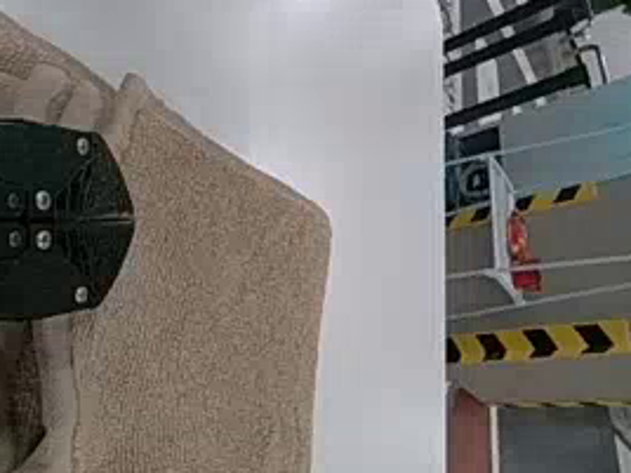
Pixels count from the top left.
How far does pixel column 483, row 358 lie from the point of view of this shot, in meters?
In camera coordinates, pixel column 483, row 358 has a depth of 2.155 m.

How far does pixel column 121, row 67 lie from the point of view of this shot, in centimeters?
Along the camera's viewing axis, pixel column 121, row 67 is 27.0 cm out.

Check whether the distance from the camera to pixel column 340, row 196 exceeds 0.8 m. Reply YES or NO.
NO

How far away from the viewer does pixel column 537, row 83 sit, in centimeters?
Pixel column 537, row 83 sits 199.0 cm from the camera.

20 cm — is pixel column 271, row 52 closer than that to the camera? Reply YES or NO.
NO

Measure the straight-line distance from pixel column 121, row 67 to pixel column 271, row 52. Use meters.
Taking depth into account, pixel column 121, row 67 and pixel column 271, row 52 are 0.147 m apart.

